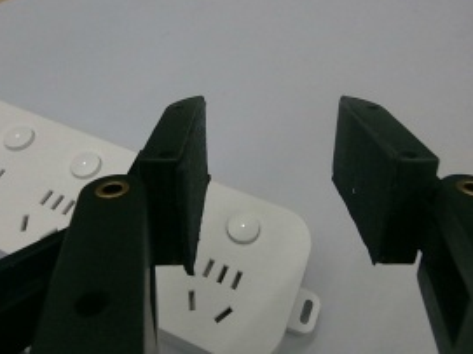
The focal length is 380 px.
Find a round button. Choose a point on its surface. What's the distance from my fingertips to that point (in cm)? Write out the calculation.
Where the fingertips would meet: at (280, 151), depth: about 11.2 cm
Round button: at (241, 227), depth: about 17.0 cm
Ahead = object depth - fingertip depth = 17.0 - 11.2 = 5.8 cm
Right of the fingertips: about -1.2 cm
Down from the fingertips: about 3.5 cm
Straight-line distance = sqrt(ahead^2 + right^2 + down^2) = sqrt(5.8^2 + (-1.2)^2 + 3.5^2) = 6.9 cm
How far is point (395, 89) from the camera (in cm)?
26.3
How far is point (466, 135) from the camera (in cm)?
24.0
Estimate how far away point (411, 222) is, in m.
0.083
